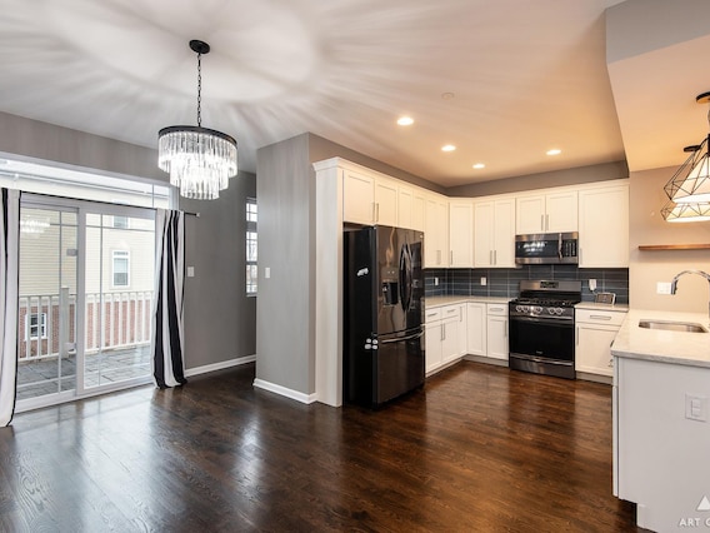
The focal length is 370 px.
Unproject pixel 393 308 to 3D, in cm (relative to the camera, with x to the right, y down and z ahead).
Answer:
(38, 41, 363)

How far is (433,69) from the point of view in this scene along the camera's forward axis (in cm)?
249

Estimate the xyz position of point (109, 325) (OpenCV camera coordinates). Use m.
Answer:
(-2.70, 0.65, 4.19)

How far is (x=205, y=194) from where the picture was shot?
2698mm

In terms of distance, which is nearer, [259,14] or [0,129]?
[259,14]

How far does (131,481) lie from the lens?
236 cm

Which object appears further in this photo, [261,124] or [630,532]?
[261,124]

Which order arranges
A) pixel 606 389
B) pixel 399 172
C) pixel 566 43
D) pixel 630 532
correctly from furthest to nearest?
pixel 399 172 > pixel 606 389 > pixel 566 43 > pixel 630 532

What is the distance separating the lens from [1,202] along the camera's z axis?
10.9ft

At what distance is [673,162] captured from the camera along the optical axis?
3.48m

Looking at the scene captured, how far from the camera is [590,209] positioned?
4.43 metres

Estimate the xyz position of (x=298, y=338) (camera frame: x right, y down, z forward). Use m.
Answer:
(-0.57, 0.73, 3.78)

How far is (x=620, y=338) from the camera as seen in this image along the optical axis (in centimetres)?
220

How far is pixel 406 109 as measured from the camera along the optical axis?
3.14 m

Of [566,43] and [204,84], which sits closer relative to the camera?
[566,43]

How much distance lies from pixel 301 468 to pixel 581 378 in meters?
3.57

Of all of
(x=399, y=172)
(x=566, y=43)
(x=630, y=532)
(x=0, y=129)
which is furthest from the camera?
(x=399, y=172)

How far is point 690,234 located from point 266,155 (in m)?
4.49

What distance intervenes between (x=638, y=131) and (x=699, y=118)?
354mm

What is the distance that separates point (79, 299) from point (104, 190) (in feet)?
3.83

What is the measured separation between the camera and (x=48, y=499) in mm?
2188

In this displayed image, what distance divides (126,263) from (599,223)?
5564 mm

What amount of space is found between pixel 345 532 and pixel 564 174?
4.88 m
